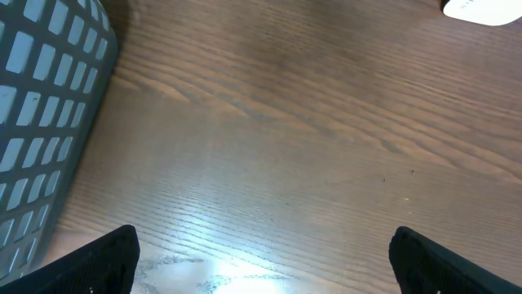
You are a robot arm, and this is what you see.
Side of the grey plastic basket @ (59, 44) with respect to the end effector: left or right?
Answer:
Left.
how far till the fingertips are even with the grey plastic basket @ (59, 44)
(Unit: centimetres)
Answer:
14.6 centimetres.
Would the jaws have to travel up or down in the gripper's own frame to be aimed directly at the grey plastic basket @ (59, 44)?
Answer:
Up.
